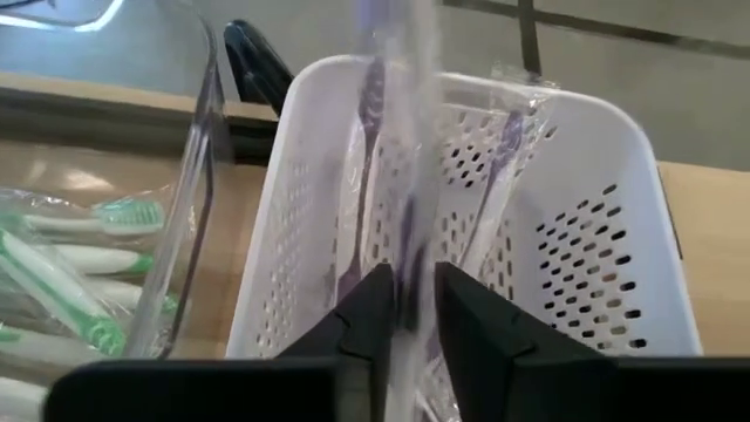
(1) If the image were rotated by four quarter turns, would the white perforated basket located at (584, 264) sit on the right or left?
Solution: Right
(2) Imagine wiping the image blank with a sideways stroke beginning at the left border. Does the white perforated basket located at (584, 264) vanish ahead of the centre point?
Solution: No
